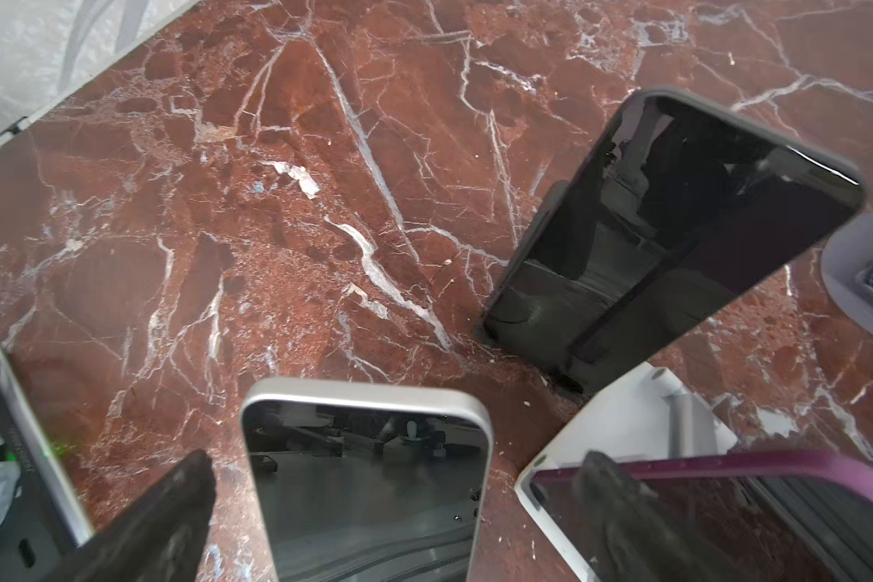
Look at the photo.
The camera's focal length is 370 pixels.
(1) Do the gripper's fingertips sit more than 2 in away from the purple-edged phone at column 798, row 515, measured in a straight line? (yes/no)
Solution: Yes
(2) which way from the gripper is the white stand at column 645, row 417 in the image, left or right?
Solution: Right
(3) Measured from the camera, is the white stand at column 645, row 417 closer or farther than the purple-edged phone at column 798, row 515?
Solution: Farther
